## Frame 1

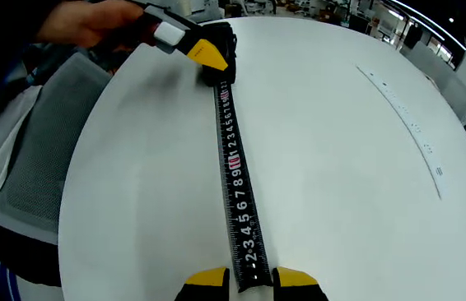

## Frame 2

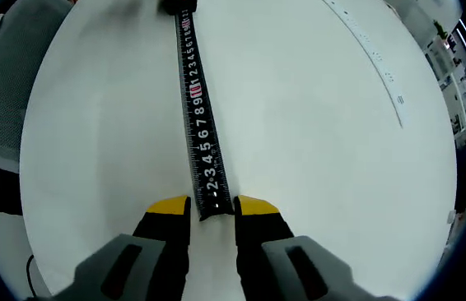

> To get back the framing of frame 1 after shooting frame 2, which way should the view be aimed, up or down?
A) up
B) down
A
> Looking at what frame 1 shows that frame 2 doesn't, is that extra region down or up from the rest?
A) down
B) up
B
